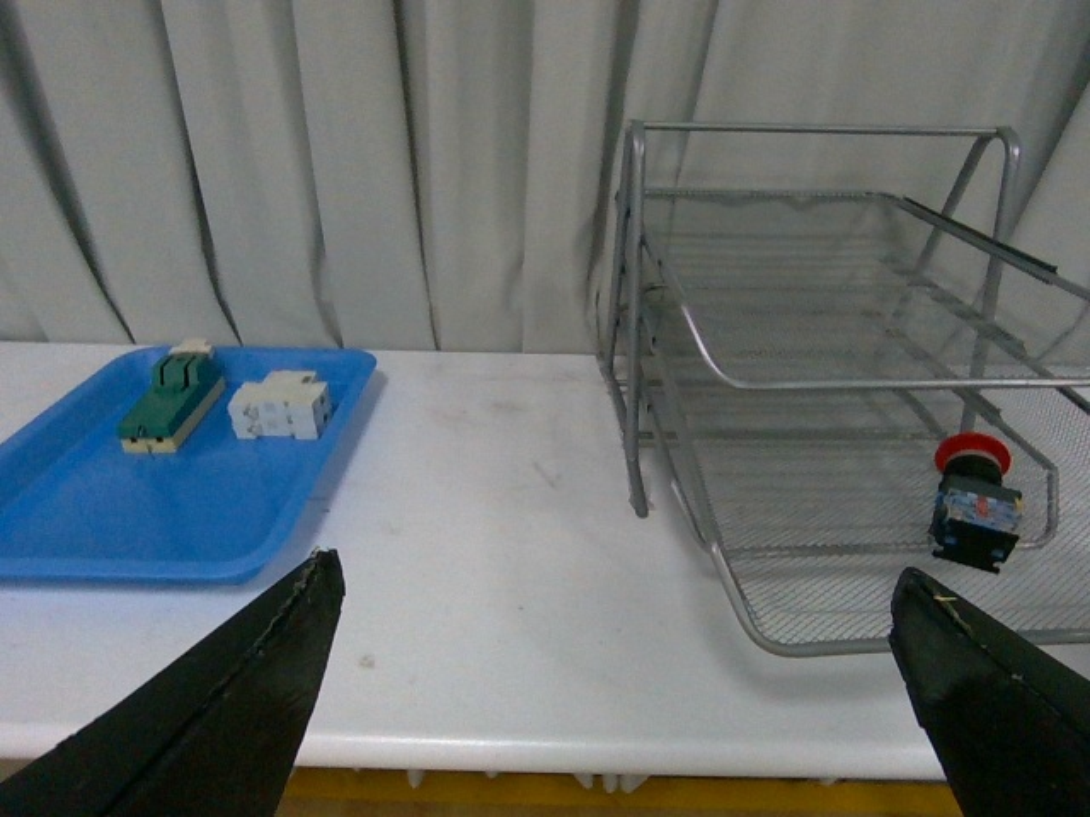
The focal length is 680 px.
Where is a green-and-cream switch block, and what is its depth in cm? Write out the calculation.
Pixel: (169, 399)
Edge pixels: (150, 386), (199, 422)
Size in pixels = √((199 − 150)² + (422 − 386)²) = 61 px
Actual size ≈ 5.5 cm
Depth = focal length × actual size ÷ size in pixels = 680 × 5.5 ÷ 61 = 61.3 cm
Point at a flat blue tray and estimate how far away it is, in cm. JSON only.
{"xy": [101, 509], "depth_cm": 51.4}
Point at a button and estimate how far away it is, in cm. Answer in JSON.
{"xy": [978, 499], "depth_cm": 32.9}
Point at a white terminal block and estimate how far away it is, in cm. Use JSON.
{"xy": [280, 405], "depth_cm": 56.7}
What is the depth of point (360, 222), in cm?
64.3
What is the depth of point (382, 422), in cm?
63.9
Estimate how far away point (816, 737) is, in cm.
35.8
